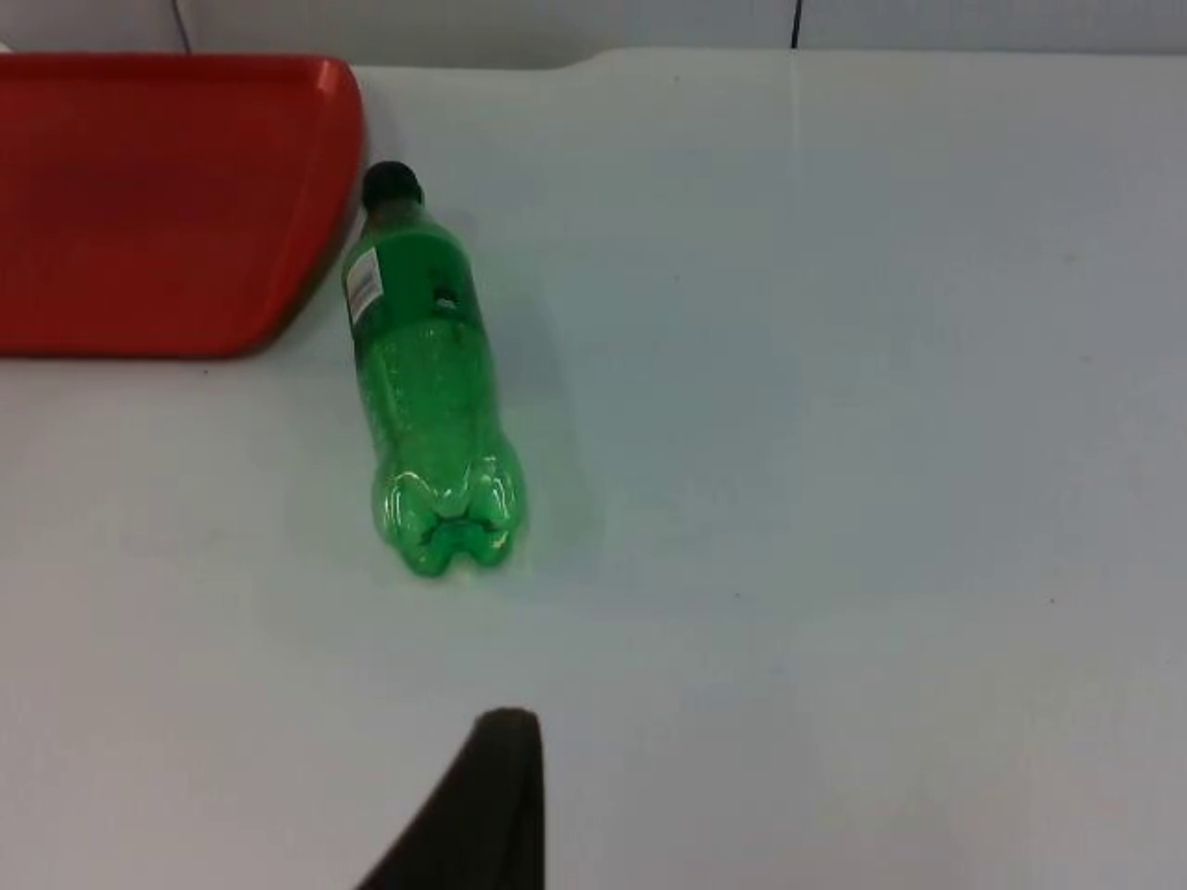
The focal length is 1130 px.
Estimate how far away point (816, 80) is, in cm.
71.1
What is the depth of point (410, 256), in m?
0.516
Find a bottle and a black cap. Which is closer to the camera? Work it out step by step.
Bottle: pixel (447, 492), depth: about 44.7 cm
Black cap: pixel (390, 180), depth: about 58.0 cm
Compare the depths: 44.7 < 58.0
Closer: bottle
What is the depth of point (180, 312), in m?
0.576
